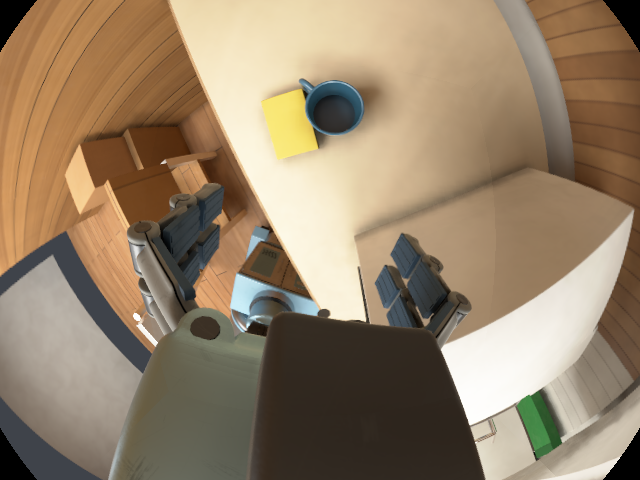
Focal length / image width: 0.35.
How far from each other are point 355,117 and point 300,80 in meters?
0.12

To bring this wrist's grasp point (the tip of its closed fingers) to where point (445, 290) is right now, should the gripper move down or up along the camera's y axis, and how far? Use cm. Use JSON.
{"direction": "down", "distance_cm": 2.7}

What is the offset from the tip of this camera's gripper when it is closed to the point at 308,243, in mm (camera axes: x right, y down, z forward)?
(-17, 8, 343)

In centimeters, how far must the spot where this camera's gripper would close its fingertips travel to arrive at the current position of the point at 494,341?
23.1

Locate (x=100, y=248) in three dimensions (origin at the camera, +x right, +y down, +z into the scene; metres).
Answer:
(-2.502, 0.097, 1.671)

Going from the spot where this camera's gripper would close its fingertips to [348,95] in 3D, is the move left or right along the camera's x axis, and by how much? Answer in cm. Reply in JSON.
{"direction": "right", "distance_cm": 5.8}

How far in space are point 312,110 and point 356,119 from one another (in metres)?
0.08

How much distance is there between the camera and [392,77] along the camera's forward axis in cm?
33.5

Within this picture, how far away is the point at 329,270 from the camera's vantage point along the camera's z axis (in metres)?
0.52

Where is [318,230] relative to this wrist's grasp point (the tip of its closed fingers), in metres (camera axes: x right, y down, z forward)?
(0.005, -0.020, 0.329)

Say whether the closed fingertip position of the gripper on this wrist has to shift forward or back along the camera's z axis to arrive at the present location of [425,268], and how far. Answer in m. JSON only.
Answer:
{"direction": "back", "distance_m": 0.036}

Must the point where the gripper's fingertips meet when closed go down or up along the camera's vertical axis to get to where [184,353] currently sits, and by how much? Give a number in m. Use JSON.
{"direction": "down", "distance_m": 0.025}

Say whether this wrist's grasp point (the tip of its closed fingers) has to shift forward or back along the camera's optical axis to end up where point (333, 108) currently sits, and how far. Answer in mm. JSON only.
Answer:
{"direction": "forward", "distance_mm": 217}

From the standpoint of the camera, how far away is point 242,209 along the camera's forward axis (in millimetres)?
1417

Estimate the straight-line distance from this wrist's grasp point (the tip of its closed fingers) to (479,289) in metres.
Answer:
0.20

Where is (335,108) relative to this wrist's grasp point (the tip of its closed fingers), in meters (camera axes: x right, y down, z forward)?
(0.037, -0.245, 0.217)

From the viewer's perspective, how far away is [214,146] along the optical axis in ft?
4.08

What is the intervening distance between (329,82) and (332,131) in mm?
113

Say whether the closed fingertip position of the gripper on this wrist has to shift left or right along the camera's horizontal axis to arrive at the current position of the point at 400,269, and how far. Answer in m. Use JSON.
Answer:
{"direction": "right", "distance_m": 0.060}

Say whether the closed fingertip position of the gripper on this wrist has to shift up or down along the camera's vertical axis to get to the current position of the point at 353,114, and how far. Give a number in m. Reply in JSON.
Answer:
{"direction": "up", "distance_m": 0.234}
